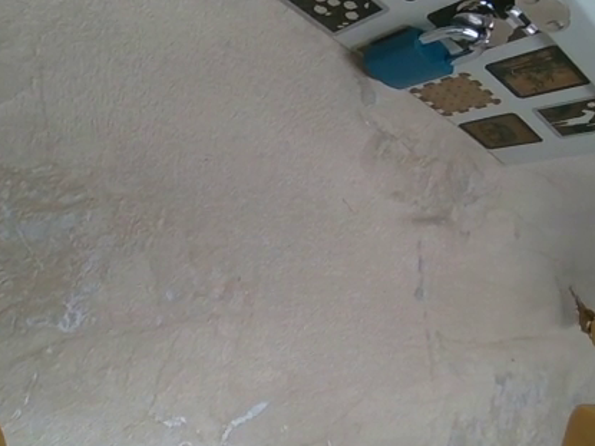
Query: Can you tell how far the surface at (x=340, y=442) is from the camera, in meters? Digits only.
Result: 0.208
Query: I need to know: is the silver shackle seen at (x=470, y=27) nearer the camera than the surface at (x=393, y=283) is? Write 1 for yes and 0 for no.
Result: 1
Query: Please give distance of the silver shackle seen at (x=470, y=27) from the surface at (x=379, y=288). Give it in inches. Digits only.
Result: 4.0
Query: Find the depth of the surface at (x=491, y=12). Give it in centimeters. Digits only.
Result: 18.3
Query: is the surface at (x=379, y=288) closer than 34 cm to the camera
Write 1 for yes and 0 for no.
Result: 1
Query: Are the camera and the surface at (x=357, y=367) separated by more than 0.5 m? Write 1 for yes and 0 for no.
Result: 0
